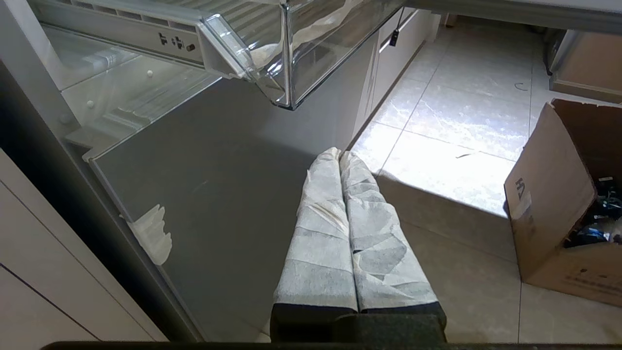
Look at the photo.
If you stretched a string from point (90, 225) straight to the tiled floor at (457, 127), how long would it be? No need to be exact. Reply in plain English. Answer: Taking depth into account, point (90, 225) and the tiled floor at (457, 127) are 172 cm apart.
Estimate the distance from the camera to point (176, 195). No need to be exact. Reply in plain English. Answer: From where the picture was taken, point (176, 195) is about 41 cm away.
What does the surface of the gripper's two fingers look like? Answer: Wrapped in wrinkled, whitish tape
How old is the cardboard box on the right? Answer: The photo can't tell me how old the box is.
How far is the tiled floor at (457, 127) from me, looking through this camera? No need to be exact. Reply in plain English. Answer: The distance between the lens and the tiled floor at (457, 127) is 169 cm.
Point (90, 59) is it farther from camera than point (90, 225)? (Y/N) Answer: N.
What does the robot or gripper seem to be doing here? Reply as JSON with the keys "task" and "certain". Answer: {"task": "working at an open fridge, perhaps with its pulled-out clear drawer", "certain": false}
